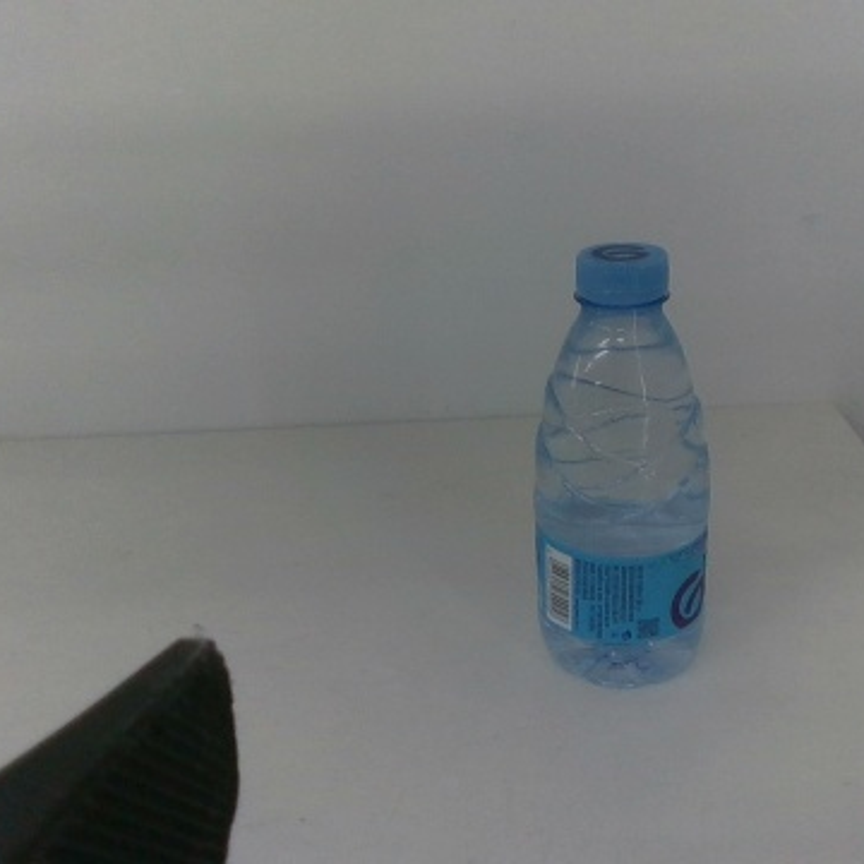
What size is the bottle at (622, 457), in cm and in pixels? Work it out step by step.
Real span ≈ 16.9 cm
Opposite edges: (622, 243), (622, 685)
Apparent span = 685 - 243 = 442 px
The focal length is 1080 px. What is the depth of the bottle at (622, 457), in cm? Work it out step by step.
Depth = focal length · real span / apparent span = 1080 · 16.9 / 442 = 41.3 cm
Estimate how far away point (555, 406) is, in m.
0.40
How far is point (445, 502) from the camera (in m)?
0.57
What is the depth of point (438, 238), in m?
0.61
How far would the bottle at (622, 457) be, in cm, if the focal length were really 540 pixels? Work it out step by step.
Depth = focal length · real span / apparent span = 540 · 16.9 / 442 = 20.6 cm
